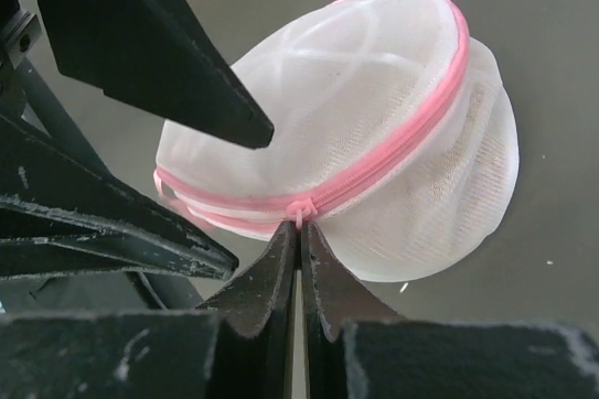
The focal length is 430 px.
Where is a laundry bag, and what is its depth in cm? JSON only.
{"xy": [388, 126], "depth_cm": 15.1}
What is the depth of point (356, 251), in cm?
17.6
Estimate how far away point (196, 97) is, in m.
0.140
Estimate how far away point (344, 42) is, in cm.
17.9
